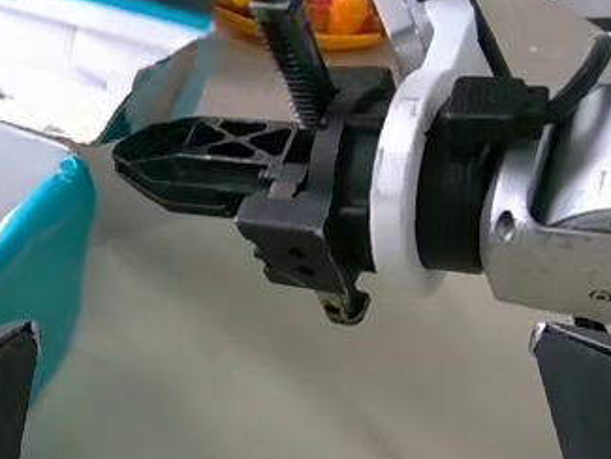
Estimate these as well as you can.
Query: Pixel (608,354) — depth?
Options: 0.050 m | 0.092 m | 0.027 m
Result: 0.092 m
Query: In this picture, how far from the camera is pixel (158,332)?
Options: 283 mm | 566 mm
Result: 283 mm
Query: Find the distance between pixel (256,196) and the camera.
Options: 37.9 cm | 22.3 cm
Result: 22.3 cm
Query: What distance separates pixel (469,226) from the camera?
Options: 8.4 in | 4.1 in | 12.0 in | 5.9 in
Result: 8.4 in
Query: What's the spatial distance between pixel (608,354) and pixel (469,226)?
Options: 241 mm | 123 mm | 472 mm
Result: 123 mm
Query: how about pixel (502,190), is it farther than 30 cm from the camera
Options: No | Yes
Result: No
